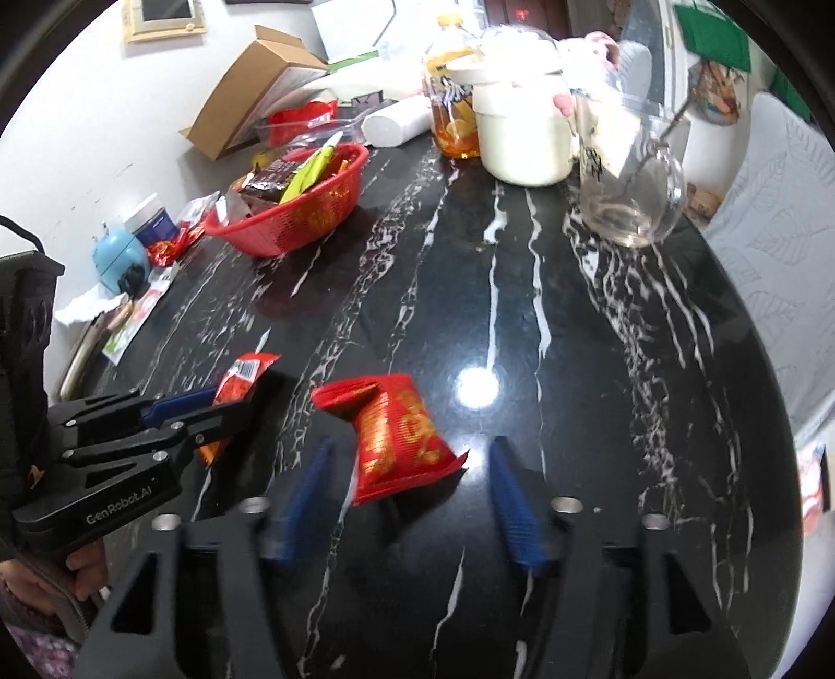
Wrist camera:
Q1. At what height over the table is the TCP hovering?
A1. 1.6cm.

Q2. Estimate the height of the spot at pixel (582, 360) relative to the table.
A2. 0.0cm.

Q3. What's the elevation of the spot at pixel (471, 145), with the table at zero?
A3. 1.8cm.

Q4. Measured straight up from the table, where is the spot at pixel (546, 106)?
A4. 8.8cm.

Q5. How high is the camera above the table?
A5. 13.9cm.

